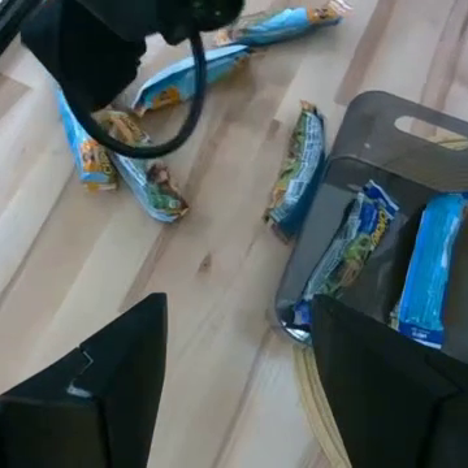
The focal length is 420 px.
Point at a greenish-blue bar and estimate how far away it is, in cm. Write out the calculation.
Pixel: (295, 169)
Edges: (279, 236), (320, 115)
Apparent size = √((320 − 279)² + (236 − 115)²) = 128 px
Real size ≈ 11.5 cm
Depth = focal length × real size / apparent size = 420 × 11.5 / 128 = 37.7 cm
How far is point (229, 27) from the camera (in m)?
0.410
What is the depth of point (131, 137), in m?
0.369
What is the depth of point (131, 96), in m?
0.402
